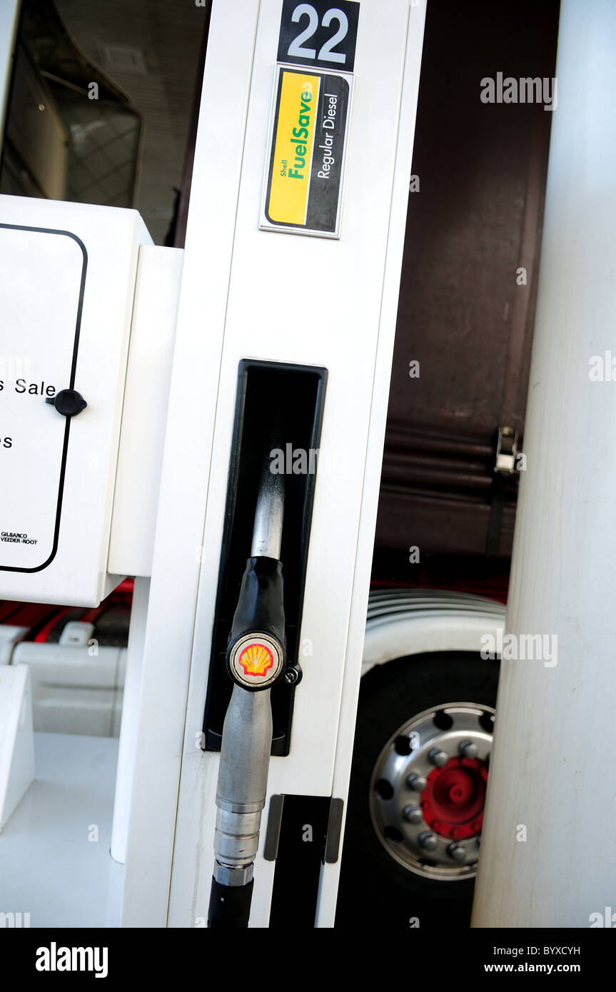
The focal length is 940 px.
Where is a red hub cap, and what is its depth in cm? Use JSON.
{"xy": [455, 798], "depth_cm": 304.2}
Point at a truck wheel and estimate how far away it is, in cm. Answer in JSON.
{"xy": [417, 791], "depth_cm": 302.0}
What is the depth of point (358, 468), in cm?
173.5
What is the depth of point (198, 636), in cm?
172.9
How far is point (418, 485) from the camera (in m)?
4.04
